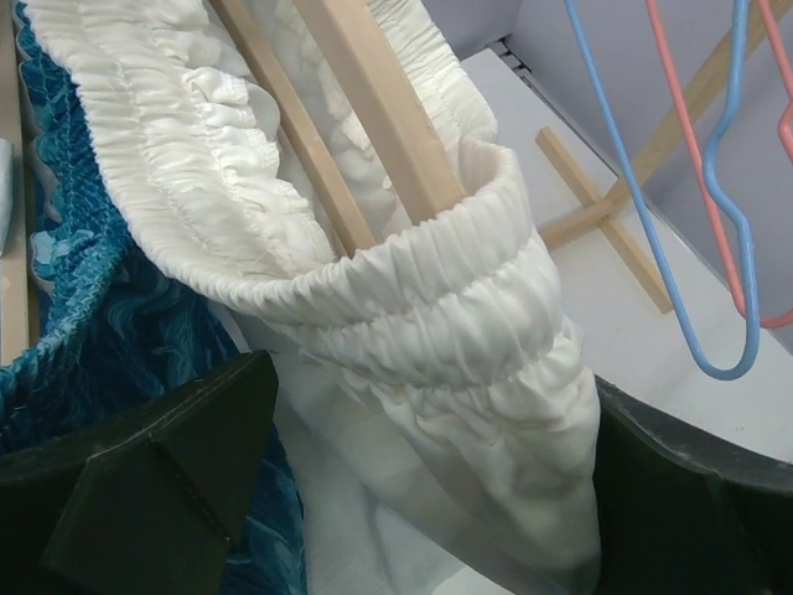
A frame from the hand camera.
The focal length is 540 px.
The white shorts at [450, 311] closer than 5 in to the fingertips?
yes
